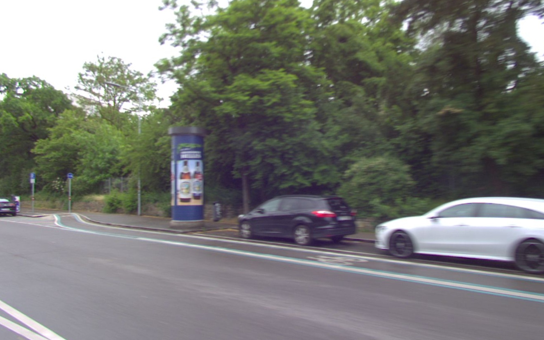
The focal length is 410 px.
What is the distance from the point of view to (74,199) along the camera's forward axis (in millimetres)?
36320

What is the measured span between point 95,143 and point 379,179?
30.2m

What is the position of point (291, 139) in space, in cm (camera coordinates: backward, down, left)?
(-1760, -127, -83)

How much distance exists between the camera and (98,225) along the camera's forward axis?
21.7 metres

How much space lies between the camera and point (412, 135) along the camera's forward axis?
15893mm

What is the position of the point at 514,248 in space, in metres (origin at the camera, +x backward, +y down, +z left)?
(-7.91, 1.50, -4.72)

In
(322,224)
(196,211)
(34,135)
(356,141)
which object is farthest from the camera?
(34,135)

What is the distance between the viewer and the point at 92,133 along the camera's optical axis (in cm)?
3821

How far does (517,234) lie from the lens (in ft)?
25.8

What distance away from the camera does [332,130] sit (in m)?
20.1

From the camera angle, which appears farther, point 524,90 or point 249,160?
point 249,160

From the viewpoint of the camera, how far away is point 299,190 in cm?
2120

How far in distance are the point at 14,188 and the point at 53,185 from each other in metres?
10.5

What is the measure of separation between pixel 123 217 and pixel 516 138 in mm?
22406

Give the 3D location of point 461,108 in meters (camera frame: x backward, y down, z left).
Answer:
(-12.09, -1.73, -5.57)

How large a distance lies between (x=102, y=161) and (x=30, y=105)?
67.0 ft

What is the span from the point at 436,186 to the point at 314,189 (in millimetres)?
6487

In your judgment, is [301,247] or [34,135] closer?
[301,247]

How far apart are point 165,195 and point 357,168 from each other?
1416 cm

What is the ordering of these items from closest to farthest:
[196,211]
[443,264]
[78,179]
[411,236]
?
[443,264]
[411,236]
[196,211]
[78,179]

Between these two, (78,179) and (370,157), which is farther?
(78,179)

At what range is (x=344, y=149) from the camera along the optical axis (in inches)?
777

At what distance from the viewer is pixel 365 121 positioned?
19.3 metres
